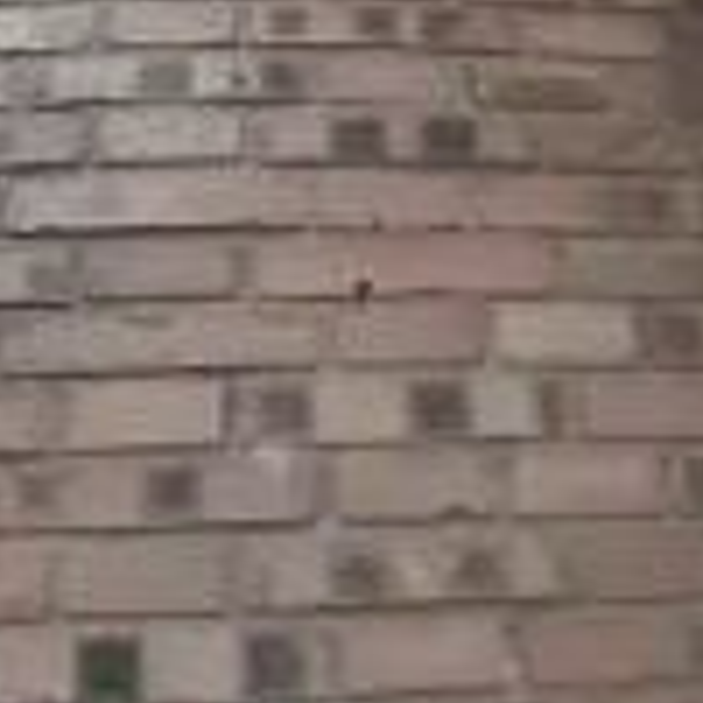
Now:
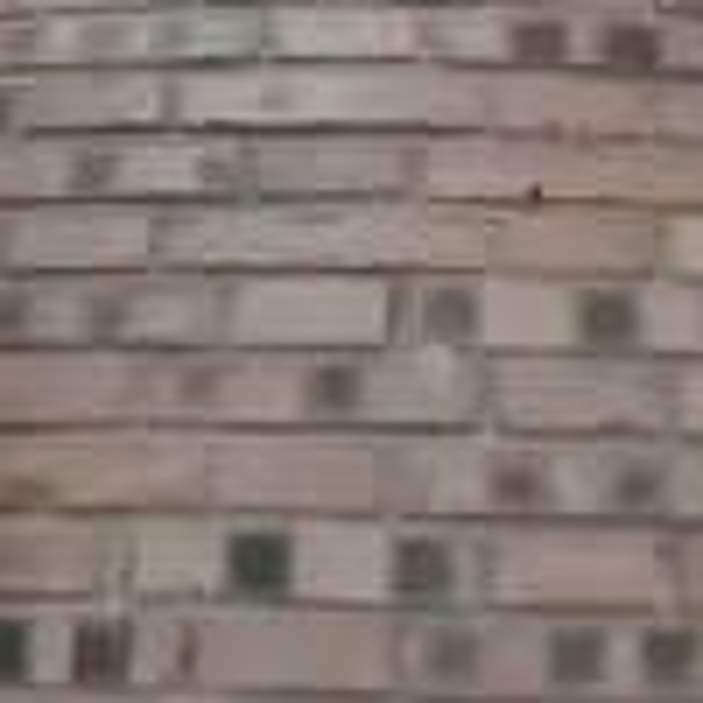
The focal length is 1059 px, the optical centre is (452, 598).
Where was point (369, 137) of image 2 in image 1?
[196, 237]
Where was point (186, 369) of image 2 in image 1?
[25, 476]
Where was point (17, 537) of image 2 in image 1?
out of view
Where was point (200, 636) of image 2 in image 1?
out of view
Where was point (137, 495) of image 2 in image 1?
out of view
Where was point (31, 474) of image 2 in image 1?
out of view
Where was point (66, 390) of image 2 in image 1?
out of view
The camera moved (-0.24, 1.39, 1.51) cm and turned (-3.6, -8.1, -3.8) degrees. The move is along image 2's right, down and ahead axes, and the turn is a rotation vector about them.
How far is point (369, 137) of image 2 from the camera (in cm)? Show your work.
Same point in image 1: (196, 237)
Lens distortion: too large to triangulate
Depth by eye ≈ 73.5 cm
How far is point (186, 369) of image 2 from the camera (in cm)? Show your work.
Same point in image 1: (25, 476)
Lens distortion: too large to triangulate
Depth by eye ≈ 70.3 cm
